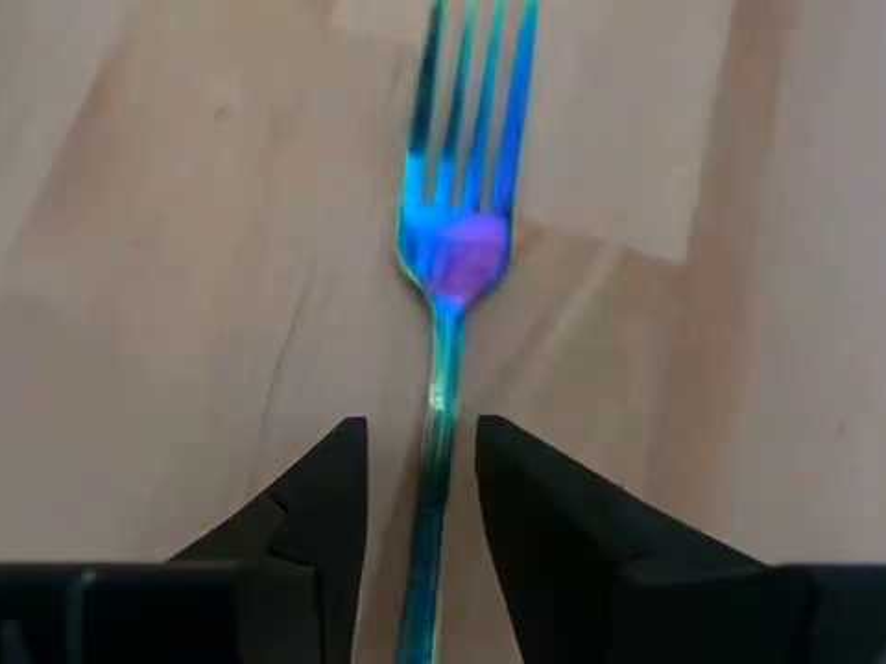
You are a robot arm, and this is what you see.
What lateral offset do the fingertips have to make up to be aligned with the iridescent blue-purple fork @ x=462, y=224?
0.3 inches to the right

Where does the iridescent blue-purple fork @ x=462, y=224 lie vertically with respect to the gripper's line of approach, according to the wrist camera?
1.4 inches up

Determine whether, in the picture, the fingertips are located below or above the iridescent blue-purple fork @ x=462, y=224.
below

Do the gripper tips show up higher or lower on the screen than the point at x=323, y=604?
higher

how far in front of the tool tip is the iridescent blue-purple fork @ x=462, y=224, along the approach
0.9 inches

